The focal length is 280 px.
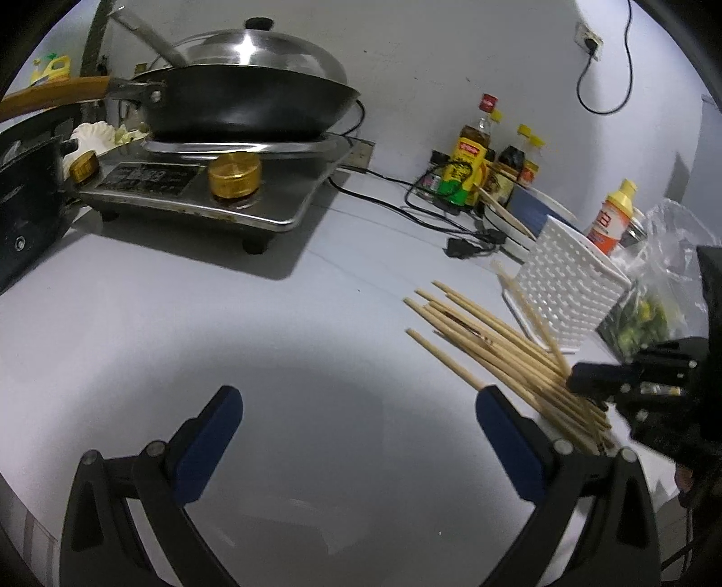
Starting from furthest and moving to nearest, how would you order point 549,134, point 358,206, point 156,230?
point 549,134
point 358,206
point 156,230

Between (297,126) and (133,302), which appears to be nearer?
(133,302)

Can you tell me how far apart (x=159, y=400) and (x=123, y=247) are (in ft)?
0.627

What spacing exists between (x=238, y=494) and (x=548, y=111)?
82.0cm

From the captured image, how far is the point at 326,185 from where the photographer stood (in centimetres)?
44.2

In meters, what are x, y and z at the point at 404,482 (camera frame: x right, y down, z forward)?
(0.026, 0.096, 0.128)

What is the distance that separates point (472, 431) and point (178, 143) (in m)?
0.367

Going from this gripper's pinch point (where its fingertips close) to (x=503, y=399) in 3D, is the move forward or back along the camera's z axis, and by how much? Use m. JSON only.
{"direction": "back", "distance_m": 0.040}

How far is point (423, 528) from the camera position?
10.8cm

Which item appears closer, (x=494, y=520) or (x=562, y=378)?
(x=494, y=520)

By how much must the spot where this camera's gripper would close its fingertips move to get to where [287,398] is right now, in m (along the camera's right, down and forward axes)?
(-0.040, 0.018, 0.021)

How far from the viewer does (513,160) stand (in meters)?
0.460

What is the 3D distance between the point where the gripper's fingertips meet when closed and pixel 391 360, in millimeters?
67

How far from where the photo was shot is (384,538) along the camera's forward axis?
0.101 meters

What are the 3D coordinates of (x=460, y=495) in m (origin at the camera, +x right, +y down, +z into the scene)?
(0.060, 0.109, 0.125)

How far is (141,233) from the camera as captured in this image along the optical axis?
0.748 feet

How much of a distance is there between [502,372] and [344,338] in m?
0.134

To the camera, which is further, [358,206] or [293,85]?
[358,206]

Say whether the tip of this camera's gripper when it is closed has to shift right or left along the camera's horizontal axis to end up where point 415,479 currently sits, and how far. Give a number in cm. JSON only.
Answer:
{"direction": "right", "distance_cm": 3.2}

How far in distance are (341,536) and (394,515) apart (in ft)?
0.097

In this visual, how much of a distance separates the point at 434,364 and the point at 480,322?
9.0cm

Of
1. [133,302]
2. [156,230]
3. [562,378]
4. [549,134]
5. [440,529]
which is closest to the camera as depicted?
[440,529]

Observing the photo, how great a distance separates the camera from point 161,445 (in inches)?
2.46

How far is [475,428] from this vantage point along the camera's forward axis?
16.3cm

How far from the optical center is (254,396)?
5.74 inches

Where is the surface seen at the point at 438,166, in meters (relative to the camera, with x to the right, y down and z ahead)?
(0.158, -0.277, 0.478)

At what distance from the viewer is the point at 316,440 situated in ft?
0.447
